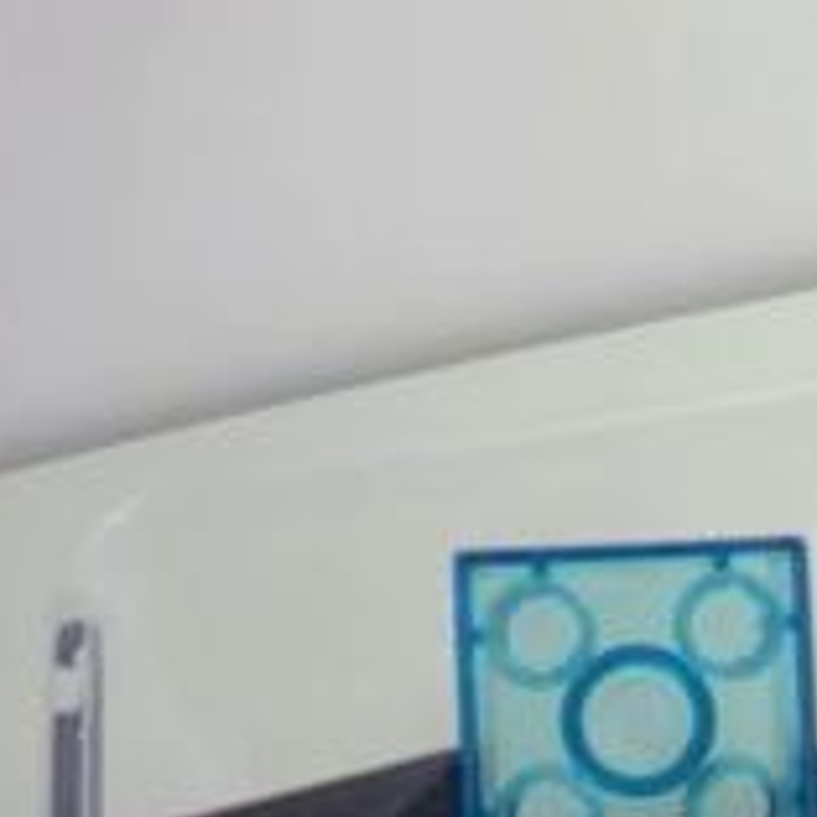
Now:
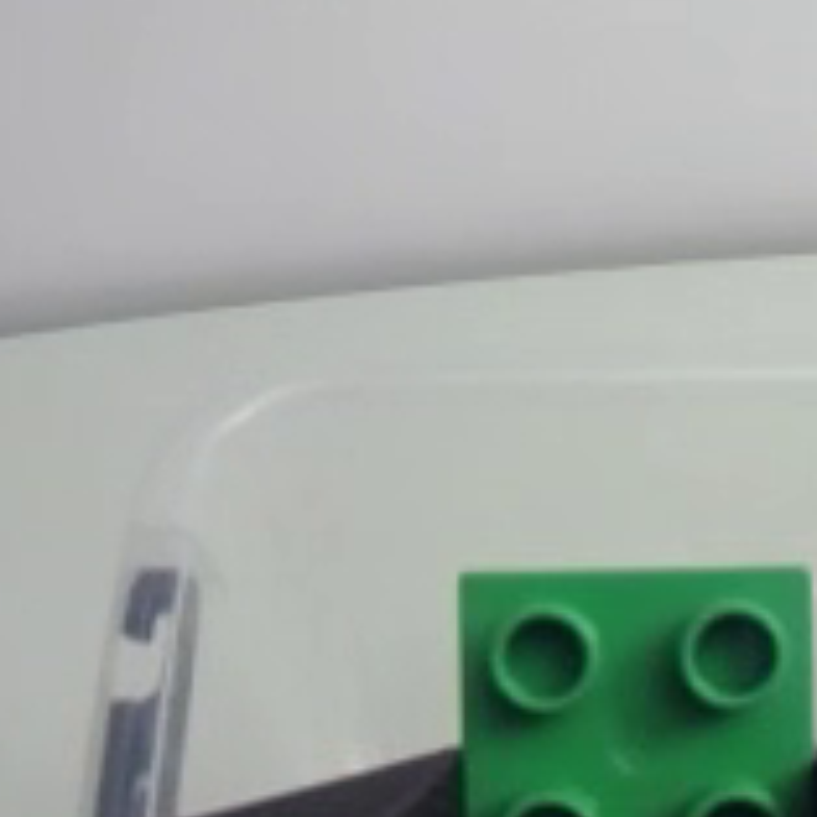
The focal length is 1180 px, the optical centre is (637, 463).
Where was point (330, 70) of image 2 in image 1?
[170, 237]
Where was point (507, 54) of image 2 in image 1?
[313, 204]
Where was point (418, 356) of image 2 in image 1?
[273, 465]
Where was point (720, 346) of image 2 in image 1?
[522, 422]
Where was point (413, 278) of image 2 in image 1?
[264, 399]
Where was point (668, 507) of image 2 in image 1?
[412, 546]
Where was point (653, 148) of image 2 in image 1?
[447, 263]
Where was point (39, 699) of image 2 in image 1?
[0, 777]
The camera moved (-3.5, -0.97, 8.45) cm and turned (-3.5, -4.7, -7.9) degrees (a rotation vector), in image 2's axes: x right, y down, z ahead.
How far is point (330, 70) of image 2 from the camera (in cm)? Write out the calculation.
In image 1: (170, 237)
Lens distortion: too large to triangulate
Depth ≈ 39.4 cm
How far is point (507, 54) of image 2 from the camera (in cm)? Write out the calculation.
In image 1: (313, 204)
Lens distortion: too large to triangulate
Depth ≈ 40.8 cm
